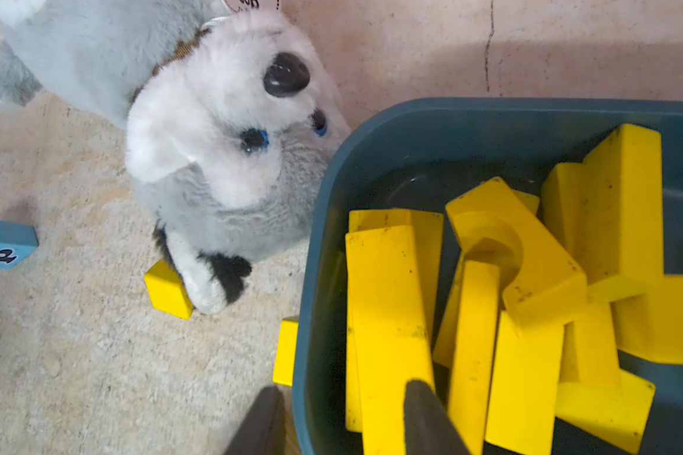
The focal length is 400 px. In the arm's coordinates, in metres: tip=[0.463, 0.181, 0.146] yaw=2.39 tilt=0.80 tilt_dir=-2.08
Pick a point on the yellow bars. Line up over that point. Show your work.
Yellow bars: at (388, 334)
Spot straight below the gripper: (382, 382)
Error right in the image ≈ 0.003 m
Error up in the image ≈ 0.017 m
Image right, in the arm's axes = (cos(yaw), sin(yaw)) = (cos(2.39), sin(2.39)) = (-0.731, 0.683)
Image up, in the arm's axes = (-sin(yaw), cos(yaw)) = (-0.683, -0.731)
Move = error right · image right + error up · image up = 0.003 · (-0.731, 0.683) + 0.017 · (-0.683, -0.731) = (-0.014, -0.010) m
Goal = tip + move = (0.463, 0.181) + (-0.014, -0.010) = (0.449, 0.171) m
Length of the move = √((-0.014)² + (-0.010)²) = 0.017 m
Lined up already (within 0.02 m)? 0.017 < 0.02, so yes
